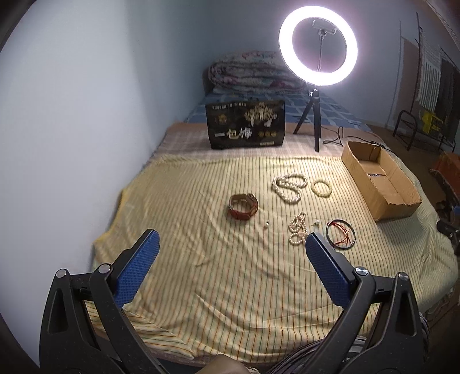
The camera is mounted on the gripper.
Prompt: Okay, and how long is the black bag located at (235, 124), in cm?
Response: Around 23.6 centimetres long.

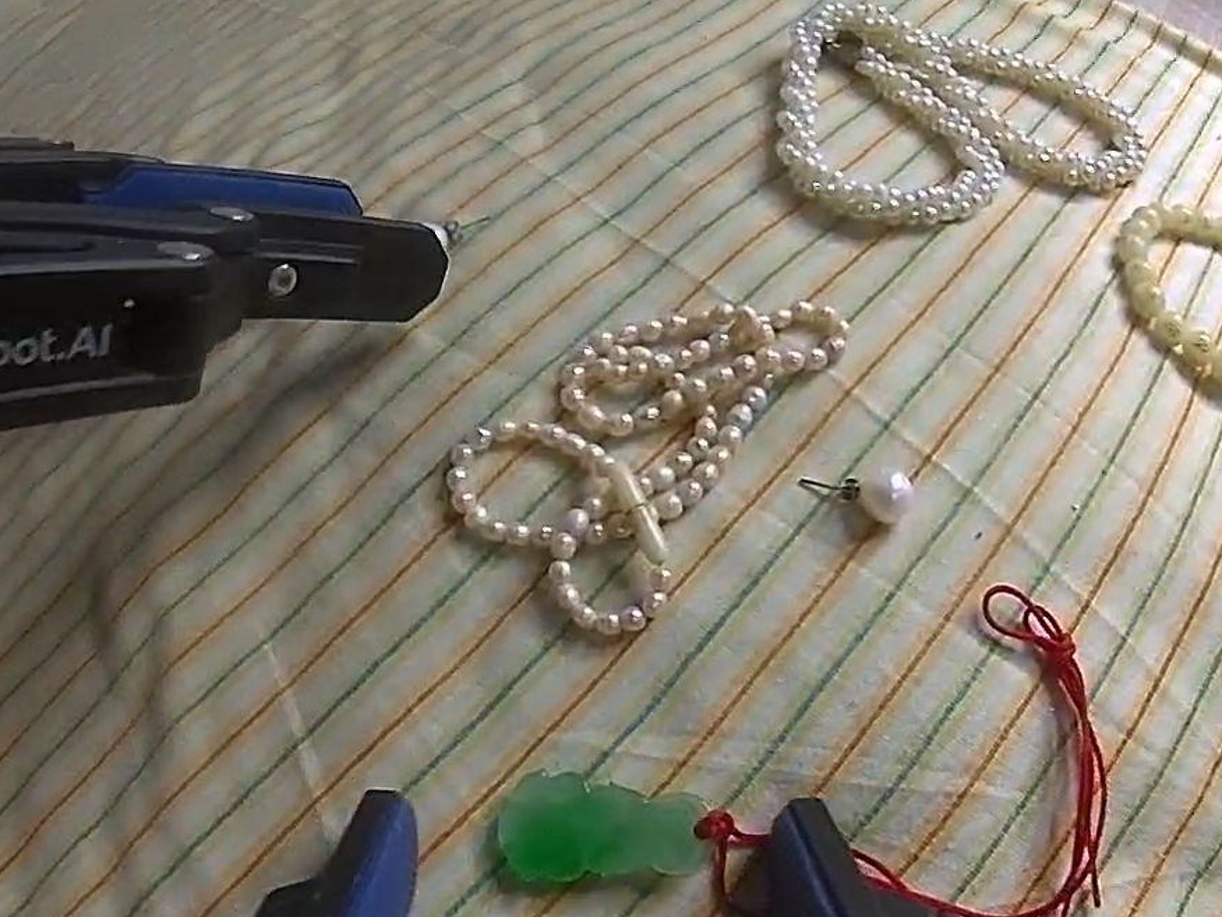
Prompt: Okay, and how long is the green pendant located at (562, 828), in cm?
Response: Around 2.9 centimetres long.

